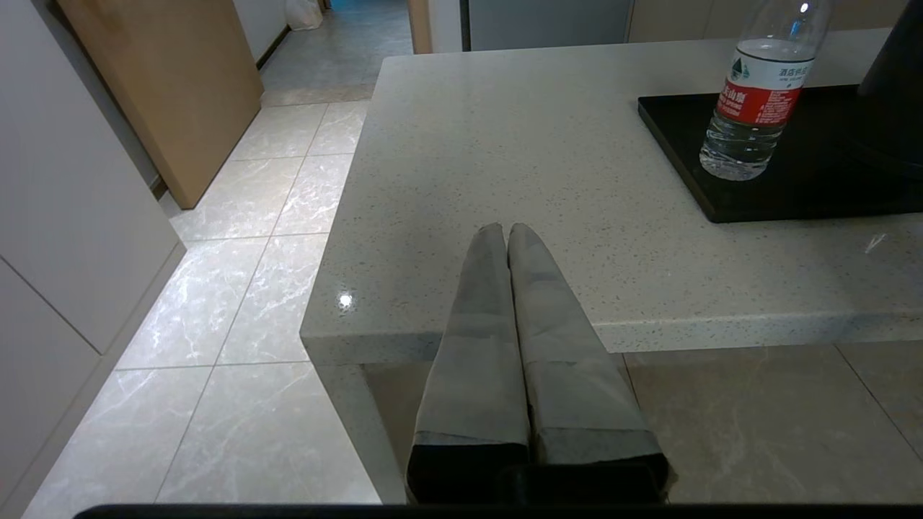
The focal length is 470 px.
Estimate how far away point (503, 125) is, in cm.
61.2
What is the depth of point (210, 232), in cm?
190.4
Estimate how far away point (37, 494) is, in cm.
115.6
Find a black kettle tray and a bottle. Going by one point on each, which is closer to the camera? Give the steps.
Black kettle tray: at (815, 184), depth ≈ 47.4 cm
Bottle: at (787, 24), depth ≈ 39.2 cm
Depths: 39.2 < 47.4
Answer: bottle
